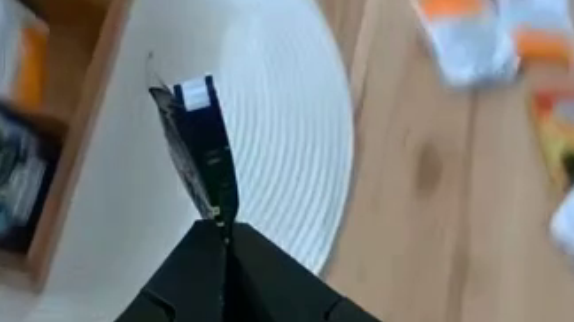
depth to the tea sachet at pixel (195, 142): 11 cm
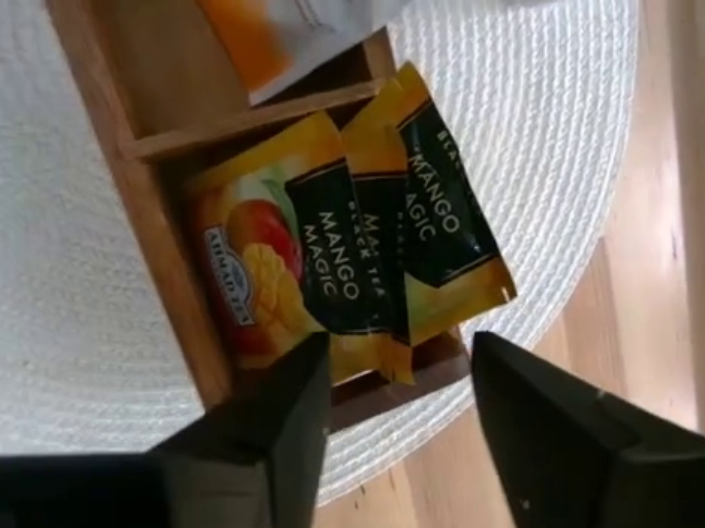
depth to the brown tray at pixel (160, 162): 13 cm
